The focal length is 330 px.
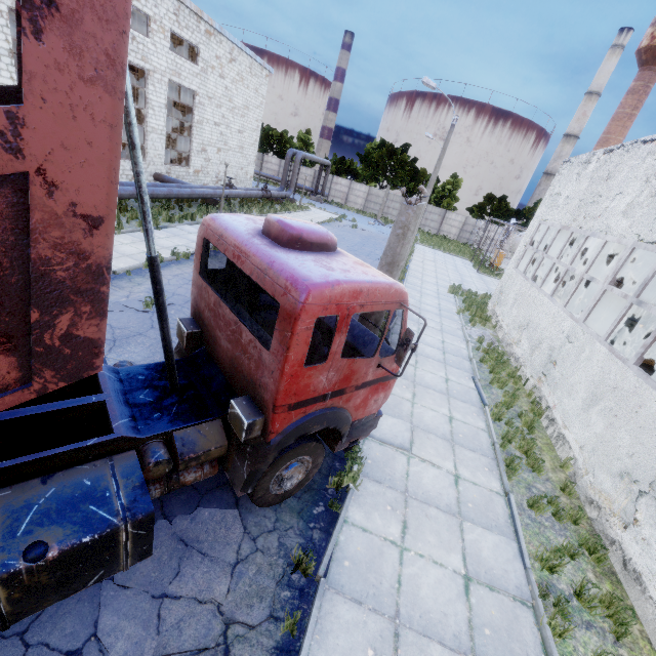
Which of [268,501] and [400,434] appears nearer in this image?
[268,501]

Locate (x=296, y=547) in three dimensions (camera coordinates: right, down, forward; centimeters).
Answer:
(-44, 312, 465)

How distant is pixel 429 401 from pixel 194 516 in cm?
636

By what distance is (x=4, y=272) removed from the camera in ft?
5.48

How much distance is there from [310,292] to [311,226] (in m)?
1.50

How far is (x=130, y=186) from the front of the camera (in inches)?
680

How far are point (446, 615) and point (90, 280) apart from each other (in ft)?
18.6

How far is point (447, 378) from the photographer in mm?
10297

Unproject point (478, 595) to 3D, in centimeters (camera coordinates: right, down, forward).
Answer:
(217, 387, 475)

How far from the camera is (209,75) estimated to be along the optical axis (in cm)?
2423

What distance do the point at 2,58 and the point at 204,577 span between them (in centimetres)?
2063

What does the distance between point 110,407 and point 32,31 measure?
3540 mm

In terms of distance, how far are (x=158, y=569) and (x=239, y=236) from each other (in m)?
4.24

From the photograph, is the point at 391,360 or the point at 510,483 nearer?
the point at 391,360

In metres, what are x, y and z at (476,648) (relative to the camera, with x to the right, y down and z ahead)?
(1.88, 4.07, 4.16)

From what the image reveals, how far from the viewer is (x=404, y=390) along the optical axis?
9.05 metres

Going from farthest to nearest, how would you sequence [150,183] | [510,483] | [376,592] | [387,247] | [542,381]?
1. [150,183]
2. [542,381]
3. [510,483]
4. [387,247]
5. [376,592]

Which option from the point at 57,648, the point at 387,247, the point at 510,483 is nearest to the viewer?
the point at 57,648

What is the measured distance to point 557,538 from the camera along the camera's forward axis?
5.63 metres

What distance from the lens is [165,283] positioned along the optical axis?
429 inches

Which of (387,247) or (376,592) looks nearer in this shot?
(376,592)

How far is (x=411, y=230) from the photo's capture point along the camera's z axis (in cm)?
555

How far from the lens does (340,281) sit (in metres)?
3.50
